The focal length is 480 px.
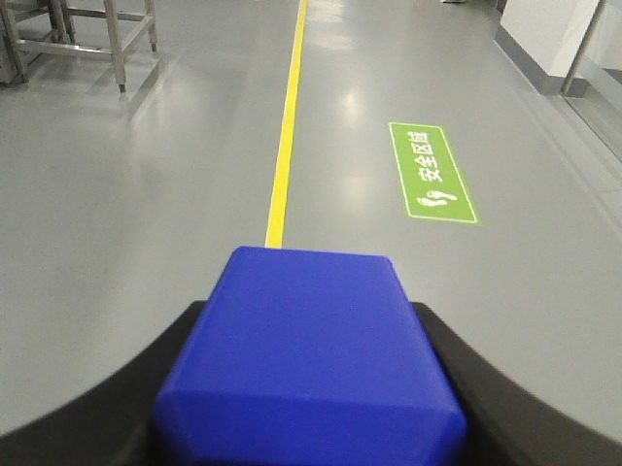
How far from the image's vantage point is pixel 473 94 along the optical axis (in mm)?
2782

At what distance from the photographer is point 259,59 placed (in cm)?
286.1

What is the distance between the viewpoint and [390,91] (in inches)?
106.02

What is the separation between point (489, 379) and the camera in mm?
87

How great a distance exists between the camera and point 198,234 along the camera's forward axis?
1606mm

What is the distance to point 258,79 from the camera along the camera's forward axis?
264.7 cm

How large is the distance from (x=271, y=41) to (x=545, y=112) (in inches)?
67.40

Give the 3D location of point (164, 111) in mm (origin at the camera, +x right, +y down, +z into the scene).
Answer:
(-678, -491, 2254)

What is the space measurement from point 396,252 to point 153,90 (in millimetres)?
1518

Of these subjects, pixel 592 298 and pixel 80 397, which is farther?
pixel 592 298

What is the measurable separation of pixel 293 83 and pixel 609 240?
1688 millimetres

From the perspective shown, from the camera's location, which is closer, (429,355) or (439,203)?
(429,355)

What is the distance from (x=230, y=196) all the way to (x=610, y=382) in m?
1.313

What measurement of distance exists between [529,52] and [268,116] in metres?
1.855

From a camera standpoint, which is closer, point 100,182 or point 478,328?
point 478,328

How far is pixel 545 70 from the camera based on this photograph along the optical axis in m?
2.867

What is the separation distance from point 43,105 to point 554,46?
2.715 m

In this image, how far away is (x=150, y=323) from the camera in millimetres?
1305

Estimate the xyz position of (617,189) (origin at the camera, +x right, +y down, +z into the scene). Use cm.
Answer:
(133.9, -11.4, 211.5)

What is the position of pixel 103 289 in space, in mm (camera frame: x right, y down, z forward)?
(-590, 211, 1382)

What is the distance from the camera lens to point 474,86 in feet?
9.435

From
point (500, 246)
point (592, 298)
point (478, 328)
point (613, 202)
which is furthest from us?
point (613, 202)

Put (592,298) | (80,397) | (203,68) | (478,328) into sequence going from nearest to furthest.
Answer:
1. (80,397)
2. (478,328)
3. (592,298)
4. (203,68)
